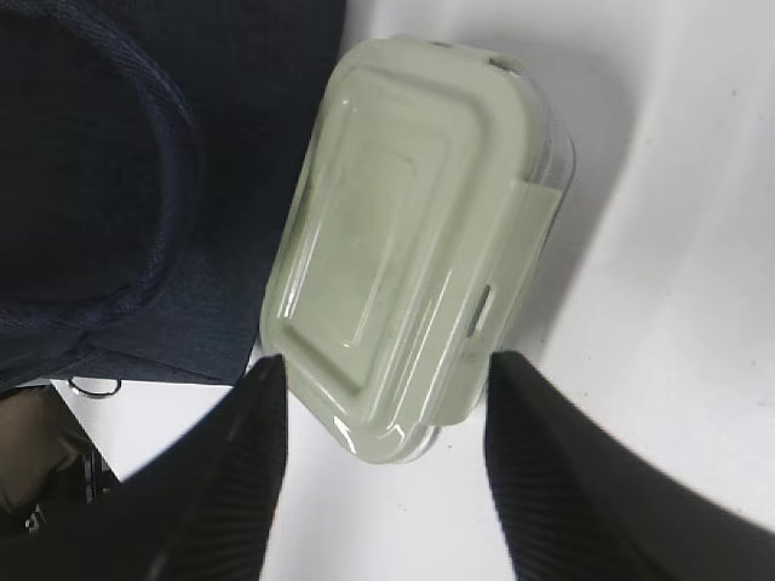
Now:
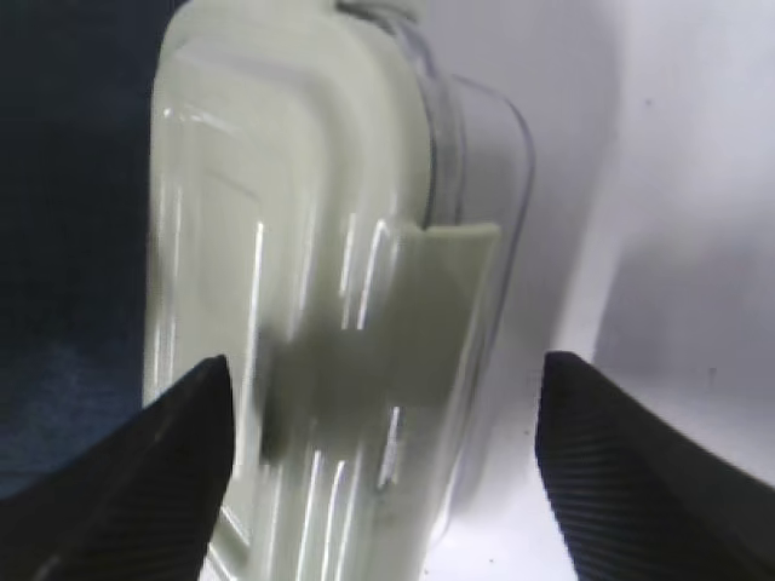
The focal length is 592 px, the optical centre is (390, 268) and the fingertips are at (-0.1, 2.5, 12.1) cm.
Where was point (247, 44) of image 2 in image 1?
[419, 71]
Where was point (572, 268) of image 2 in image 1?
[594, 224]
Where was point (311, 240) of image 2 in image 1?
[456, 188]
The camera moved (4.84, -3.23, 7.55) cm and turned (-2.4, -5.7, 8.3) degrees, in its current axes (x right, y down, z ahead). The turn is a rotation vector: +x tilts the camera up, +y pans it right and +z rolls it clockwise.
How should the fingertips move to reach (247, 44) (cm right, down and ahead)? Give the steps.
Same point in image 1: (419, 71)
Lens distortion: small
Without the rotation = (419, 71) rotated by (2.4, 5.7, -8.3) degrees = (448, 35)
Shift in x = 448 - 247 = 201 px
Pixels from centre = 448 - 390 = 58 px
Depth = (focal length · move right - pixels from centre · move ahead) / shift = (592 · 4.84 - 58 · 7.55) / 201 = (2865.28 - 437.9) / 201 = 2427.38 / 201 = 12.1 cm
Right of the camera = (x - centre x) · depth / focal length = (247 - 390) · 12.1 / 592 = -2.9 cm
Down from the camera = (y - centre y) · depth / focal length = (44 - 268) · 12.1 / 592 = -4.6 cm
Offset = (right, down, depth) - fingertips = (-2.9, -4.6, 12.1) - (-0.1, 2.5, 12.1) = (-2.8, -7.1, 0.0) cm
Would the fingertips close on that exact spot? no
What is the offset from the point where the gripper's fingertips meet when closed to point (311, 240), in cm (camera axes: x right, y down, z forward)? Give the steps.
Same point in image 1: (456, 188)
Lens distortion: small
Without the rotation = (456, 188) rotated by (2.4, 5.7, -8.3) degrees = (503, 148)
Shift in x = 503 - 311 = 192 px
Pixels from centre = 503 - 390 = 113 px
Depth = (focal length · move right - pixels from centre · move ahead) / shift = (592 · 4.84 - 113 · 7.55) / 192 = (2865.28 - 853.15) / 192 = 2012.13 / 192 = 10.5 cm
Right of the camera = (x - centre x) · depth / focal length = (311 - 390) · 10.5 / 592 = -1.4 cm
Down from the camera = (y - centre y) · depth / focal length = (240 - 268) · 10.5 / 592 = -0.5 cm
Offset = (right, down, depth) - fingertips = (-1.4, -0.5, 10.5) - (-0.1, 2.5, 12.1) = (-1.3, -3.0, -1.6) cm
Would the fingertips close on that exact spot? no
